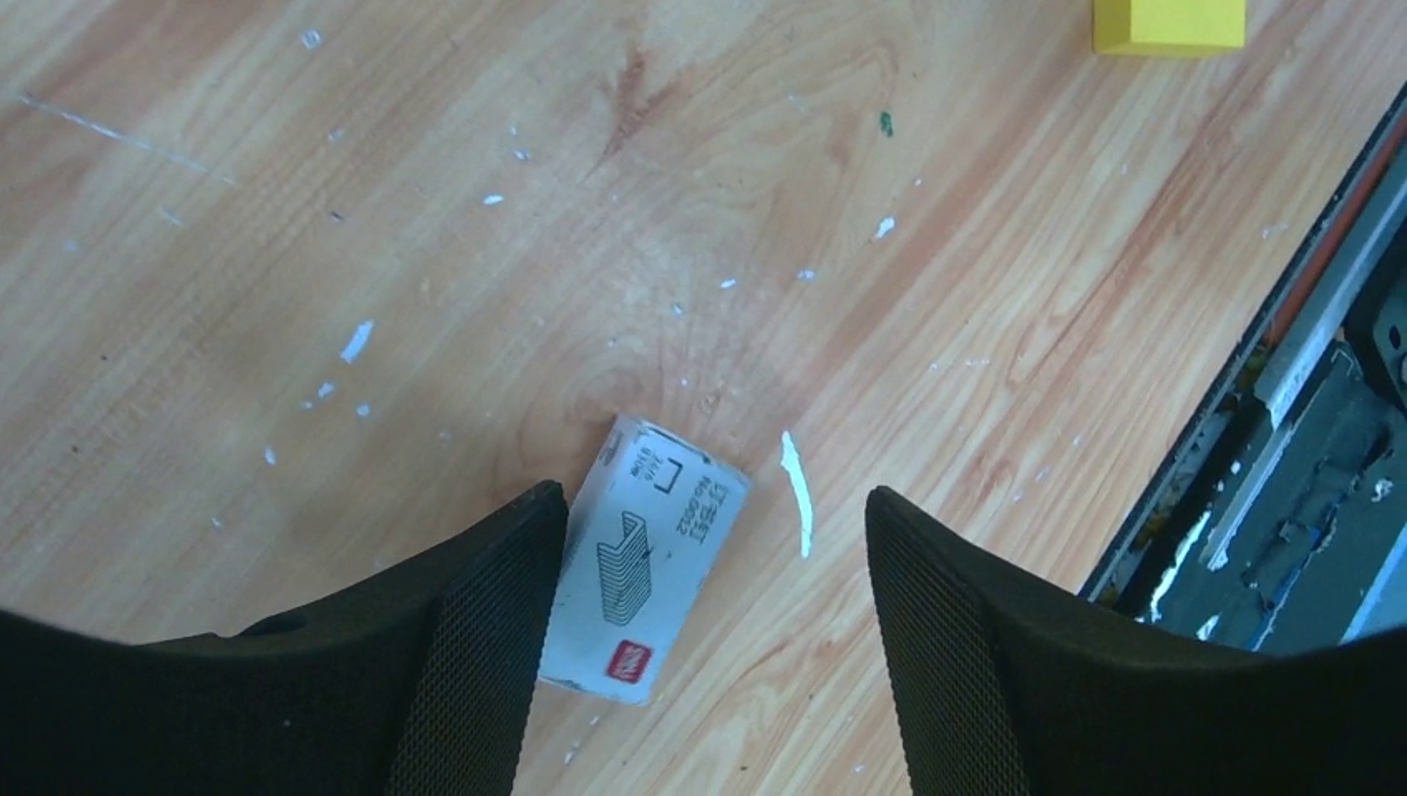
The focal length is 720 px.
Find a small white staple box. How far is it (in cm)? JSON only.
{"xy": [661, 496], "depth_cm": 15.0}
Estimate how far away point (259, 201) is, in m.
0.13
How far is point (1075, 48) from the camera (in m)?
0.20
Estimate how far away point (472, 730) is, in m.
0.09
